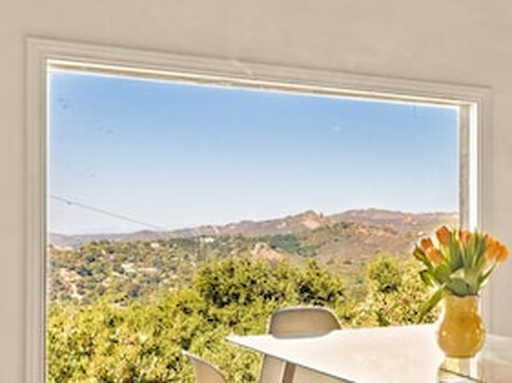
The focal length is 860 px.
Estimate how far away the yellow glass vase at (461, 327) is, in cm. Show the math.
Opposite edges: (461, 296), (461, 360)
Real size ≈ 20.3 cm
Size in the image = 360 − 296 = 64 px
Distance = focal length × real size / size in the image = 860 × 20.3 / 64 = 272.8 cm
